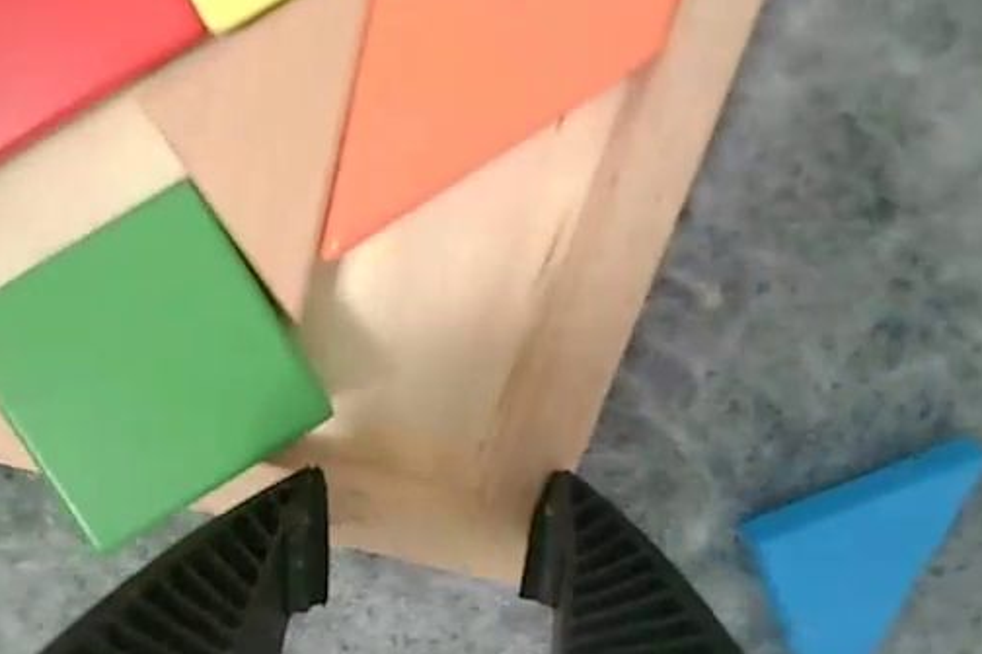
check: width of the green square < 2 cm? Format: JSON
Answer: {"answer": false}
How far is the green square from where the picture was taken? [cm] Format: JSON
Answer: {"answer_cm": 11.4}
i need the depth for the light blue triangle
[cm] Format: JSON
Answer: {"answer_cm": 13.1}
